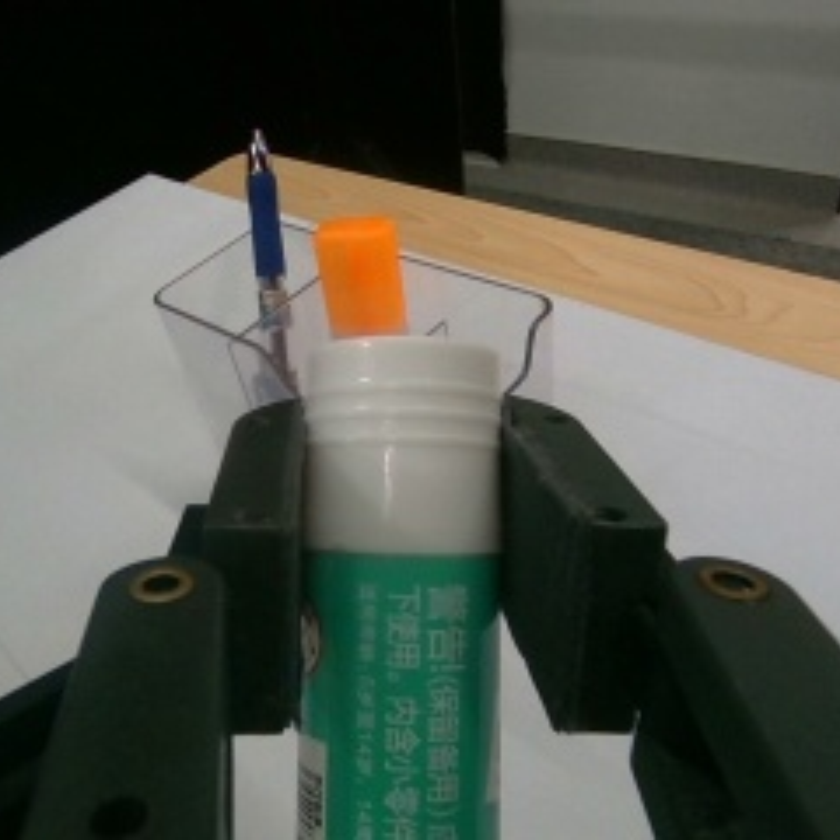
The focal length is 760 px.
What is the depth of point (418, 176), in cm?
144.5
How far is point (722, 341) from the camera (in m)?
0.371
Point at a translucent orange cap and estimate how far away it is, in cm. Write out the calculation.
Pixel: (355, 239)
Edge pixels: (323, 281), (396, 272)
Apparent size = sqrt((396 - 323)**2 + (281 - 272)**2) = 74 px
Physical size ~ 2.2 cm
Distance = focal length * physical size / apparent size = 760 * 2.2 / 74 = 22.6 cm
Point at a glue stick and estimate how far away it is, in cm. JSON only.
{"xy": [397, 743], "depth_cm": 8.5}
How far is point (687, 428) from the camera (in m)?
0.307
